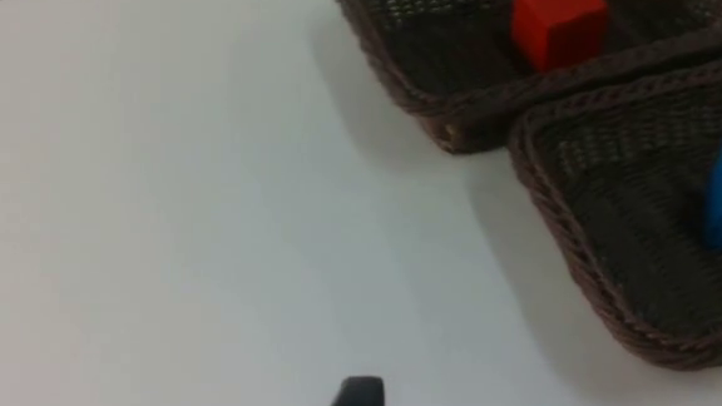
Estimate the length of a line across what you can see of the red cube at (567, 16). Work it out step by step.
Real size ≈ 7.3 cm
Edges: (512, 34), (606, 5)
Size in the image = √((606 - 512)² + (34 - 5)²) = 98 px
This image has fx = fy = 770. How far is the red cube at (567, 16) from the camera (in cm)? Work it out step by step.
Depth = focal length × real size / size in the image = 770 × 7.3 / 98 = 57.4 cm
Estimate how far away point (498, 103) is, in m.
0.481
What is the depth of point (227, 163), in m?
0.553
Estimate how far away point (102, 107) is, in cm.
59.8
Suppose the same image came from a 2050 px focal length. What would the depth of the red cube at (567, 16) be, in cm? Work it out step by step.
Depth = focal length × real size / size in the image = 2050 × 7.3 / 98 = 152.7 cm
